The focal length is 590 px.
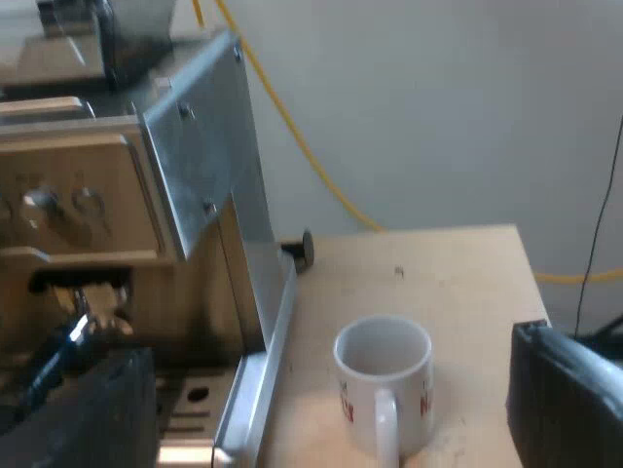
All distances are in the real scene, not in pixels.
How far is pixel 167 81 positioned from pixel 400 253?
455 millimetres

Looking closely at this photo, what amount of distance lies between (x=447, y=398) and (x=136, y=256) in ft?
1.052

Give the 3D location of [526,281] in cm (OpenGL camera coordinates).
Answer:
(23.9, -4.2, -69.6)

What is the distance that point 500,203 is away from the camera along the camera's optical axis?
129.9 cm

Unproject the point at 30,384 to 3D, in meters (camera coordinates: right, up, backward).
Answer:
(-0.193, -0.093, -0.401)

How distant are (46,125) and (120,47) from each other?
83mm

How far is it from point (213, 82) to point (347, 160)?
0.841 metres

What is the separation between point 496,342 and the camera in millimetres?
612

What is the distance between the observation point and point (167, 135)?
0.370 metres

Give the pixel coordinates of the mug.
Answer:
(383, 375)

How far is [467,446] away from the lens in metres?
0.506

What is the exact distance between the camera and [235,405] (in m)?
0.504

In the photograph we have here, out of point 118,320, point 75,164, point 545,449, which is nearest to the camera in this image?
point 545,449

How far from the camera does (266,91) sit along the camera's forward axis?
1.237 meters

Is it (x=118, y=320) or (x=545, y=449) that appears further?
(x=118, y=320)

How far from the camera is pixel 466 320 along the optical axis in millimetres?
647

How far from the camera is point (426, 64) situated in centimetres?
120.1

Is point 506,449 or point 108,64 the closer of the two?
point 108,64
